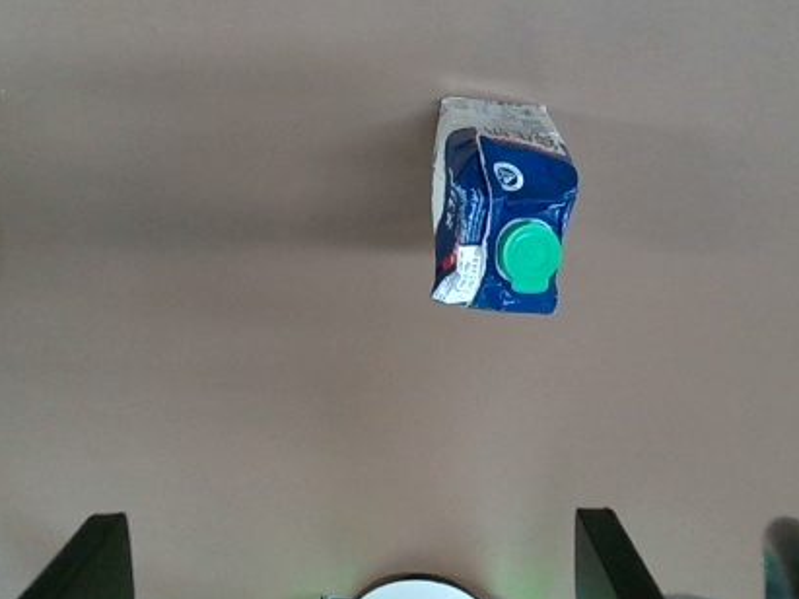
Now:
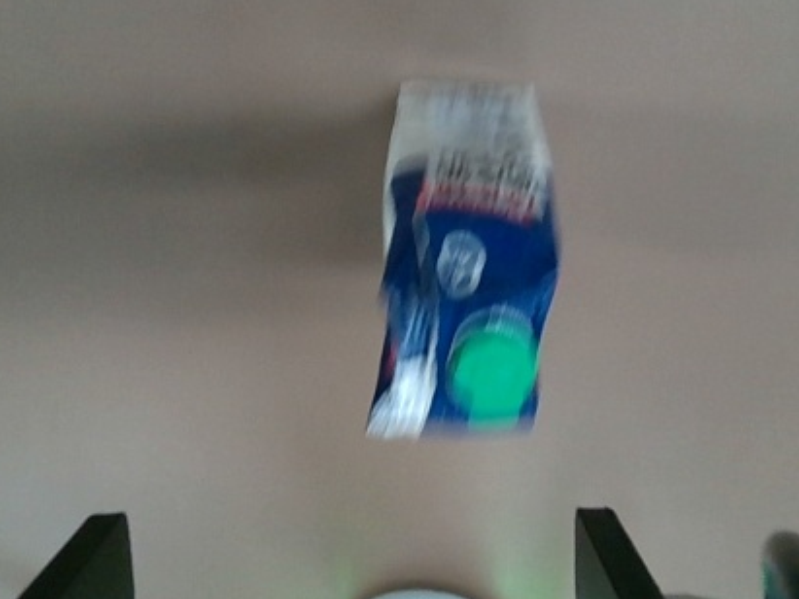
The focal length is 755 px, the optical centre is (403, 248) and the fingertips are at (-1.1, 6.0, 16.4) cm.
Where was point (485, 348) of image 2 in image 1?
[523, 238]
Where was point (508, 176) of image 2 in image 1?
[536, 137]
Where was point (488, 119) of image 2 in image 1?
[515, 116]
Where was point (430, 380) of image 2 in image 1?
[483, 260]
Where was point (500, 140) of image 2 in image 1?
[526, 126]
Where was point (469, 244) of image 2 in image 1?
[514, 164]
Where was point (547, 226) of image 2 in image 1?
[568, 161]
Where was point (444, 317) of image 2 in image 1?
[496, 211]
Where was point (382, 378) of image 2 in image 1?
[443, 269]
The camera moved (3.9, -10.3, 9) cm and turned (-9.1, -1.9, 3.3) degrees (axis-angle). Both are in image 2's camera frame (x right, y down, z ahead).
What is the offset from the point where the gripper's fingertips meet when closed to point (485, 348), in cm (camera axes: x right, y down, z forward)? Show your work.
Same point in image 1: (523, 238)
Lens distortion: small
With the camera's turn undone = (523, 238) rotated by (9.1, 1.9, -3.3) degrees = (547, 109)
Parallax in y = 109 - 348 = -239 px
Pixels from centre = 109 - 248 = -139 px
Depth = (focal length * move down - pixels from centre * move ahead) / parallax = (755 * (-10.3) - (-139) * 9) / (-239) = (-7776.5 - (-1251)) / (-239) = -6525.5 / (-239) = 27.3 cm
Right of the camera = (x - centre x) * depth / focal length = (485 - 403) * 27.3 / 755 = 3.0 cm
Down from the camera = (y - centre y) * depth / focal length = (348 - 248) * 27.3 / 755 = 3.6 cm
Offset = (right, down, depth) - fingertips = (3.0, 3.6, 27.3) - (-1.1, 6.0, 16.4) = (4.1, -2.4, 10.9) cm
Would the fingertips close on that exact spot? no
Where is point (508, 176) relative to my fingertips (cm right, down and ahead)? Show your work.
Same point in image 1: (536, 137)
Lens distortion: small
With the camera's turn undone = (536, 137) rotated by (9.1, 1.9, -3.3) degrees = (557, 1)
Parallax in y = 1 - 176 = -175 px
Pixels from centre = 1 - 248 = -247 px
Depth = (focal length * move down - pixels from centre * move ahead) / parallax = (755 * (-10.3) - (-247) * 9) / (-175) = (-7776.5 - (-2223)) / (-175) = -5553.5 / (-175) = 31.7 cm
Right of the camera = (x - centre x) * depth / focal length = (508 - 403) * 31.7 / 755 = 4.4 cm
Down from the camera = (y - centre y) * depth / focal length = (176 - 248) * 31.7 / 755 = -3.0 cm
Offset = (right, down, depth) - fingertips = (4.4, -3.0, 31.7) - (-1.1, 6.0, 16.4) = (5.5, -9.0, 15.3) cm
Would the fingertips close on that exact spot? no
